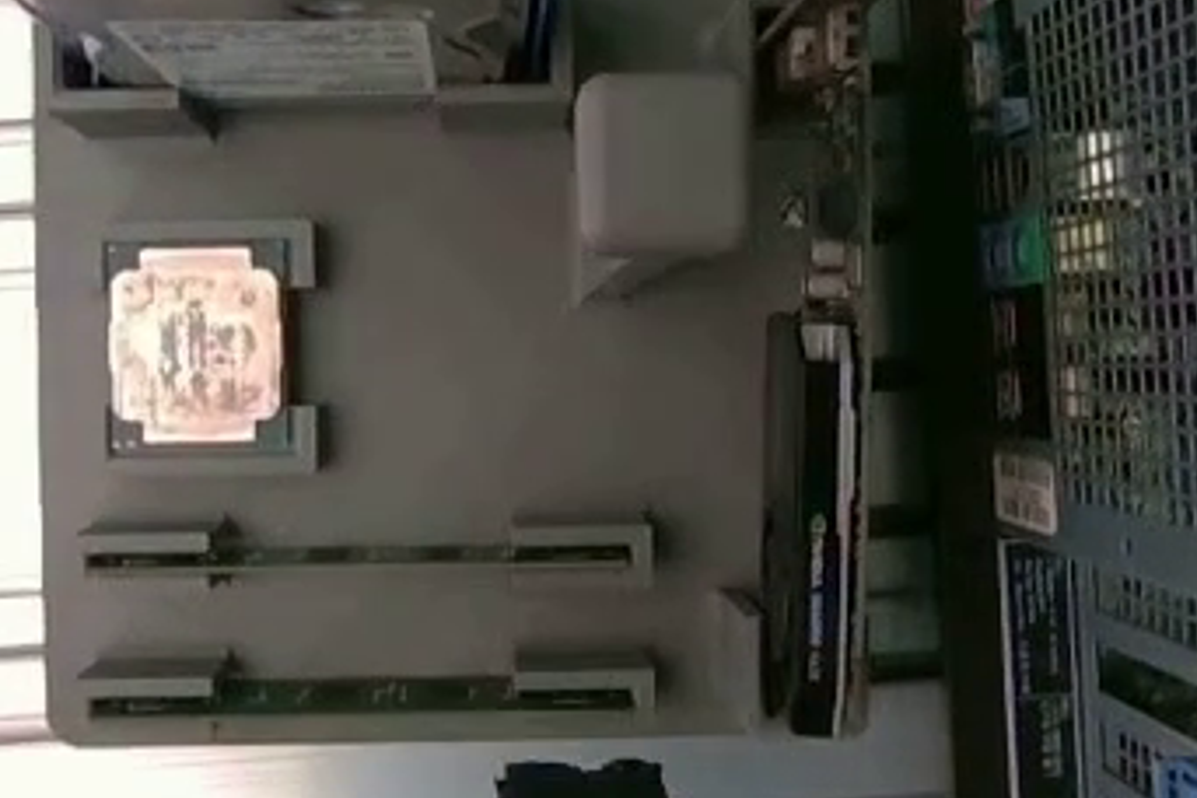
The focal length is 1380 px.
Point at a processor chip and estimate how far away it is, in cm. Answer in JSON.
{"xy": [194, 309], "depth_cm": 35.0}
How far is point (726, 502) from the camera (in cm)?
36.3
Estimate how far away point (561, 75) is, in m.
0.327
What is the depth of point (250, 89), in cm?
33.0
